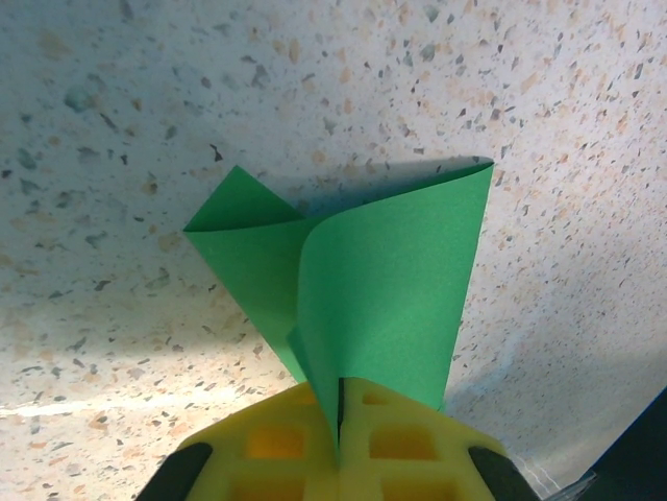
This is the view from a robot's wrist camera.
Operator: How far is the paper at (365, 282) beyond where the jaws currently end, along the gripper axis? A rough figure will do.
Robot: The paper at (365, 282): 0.02 m.
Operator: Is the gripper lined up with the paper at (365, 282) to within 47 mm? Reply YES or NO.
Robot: YES
